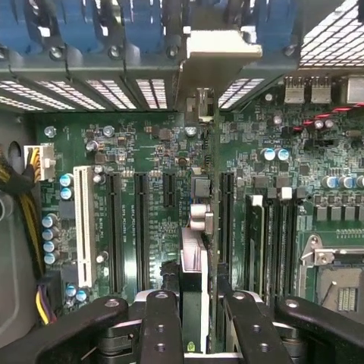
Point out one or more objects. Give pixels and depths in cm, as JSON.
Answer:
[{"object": "motherboard", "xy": [291, 175], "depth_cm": 22.0}, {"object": "gpu", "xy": [194, 261], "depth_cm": 12.7}]

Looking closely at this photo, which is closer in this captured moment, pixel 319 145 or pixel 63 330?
pixel 63 330

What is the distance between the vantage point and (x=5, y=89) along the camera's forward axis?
130mm

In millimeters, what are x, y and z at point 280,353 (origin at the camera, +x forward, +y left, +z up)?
(73, -24, -42)

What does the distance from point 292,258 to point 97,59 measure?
191 mm

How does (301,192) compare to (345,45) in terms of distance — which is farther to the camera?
(301,192)

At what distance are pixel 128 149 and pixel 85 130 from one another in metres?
0.03

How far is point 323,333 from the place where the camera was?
0.09m

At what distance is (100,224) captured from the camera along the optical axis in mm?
217

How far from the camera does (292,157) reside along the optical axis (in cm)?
21.9

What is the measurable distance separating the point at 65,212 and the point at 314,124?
0.19 meters

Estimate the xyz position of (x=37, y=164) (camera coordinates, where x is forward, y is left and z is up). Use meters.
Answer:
(0.188, 0.092, 0.011)

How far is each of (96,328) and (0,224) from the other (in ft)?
0.40

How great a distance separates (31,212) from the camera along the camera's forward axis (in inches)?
7.89

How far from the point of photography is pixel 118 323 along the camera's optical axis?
0.10 metres

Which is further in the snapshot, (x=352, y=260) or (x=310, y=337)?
(x=352, y=260)

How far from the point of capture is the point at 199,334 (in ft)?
0.39

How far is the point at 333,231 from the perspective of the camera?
0.23 metres
